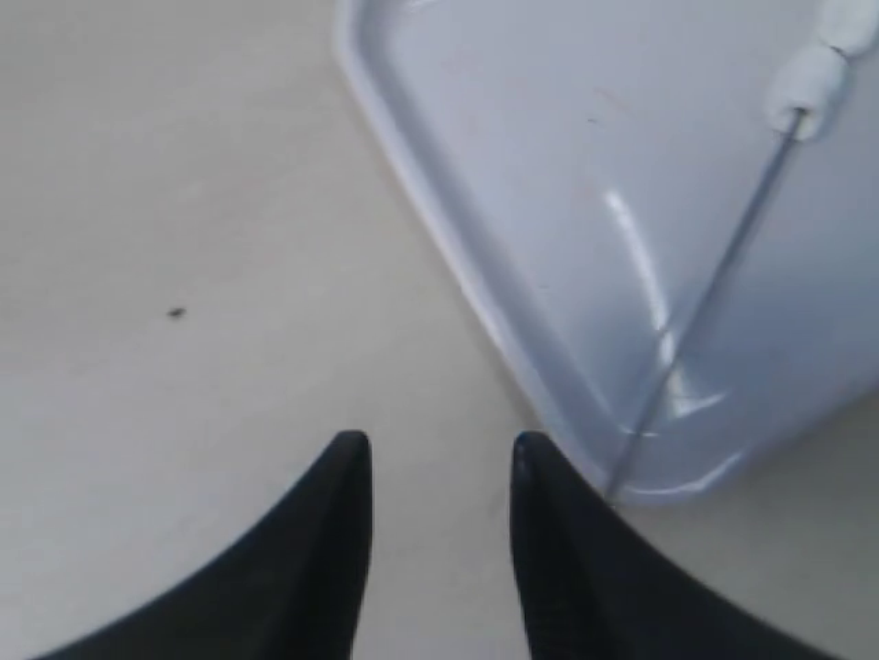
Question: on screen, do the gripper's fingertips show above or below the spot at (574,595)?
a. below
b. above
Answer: b

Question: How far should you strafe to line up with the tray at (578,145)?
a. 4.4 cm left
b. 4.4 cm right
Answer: b

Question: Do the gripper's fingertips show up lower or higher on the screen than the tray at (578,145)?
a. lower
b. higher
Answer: a

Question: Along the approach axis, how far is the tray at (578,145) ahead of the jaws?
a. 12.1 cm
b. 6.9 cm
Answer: a

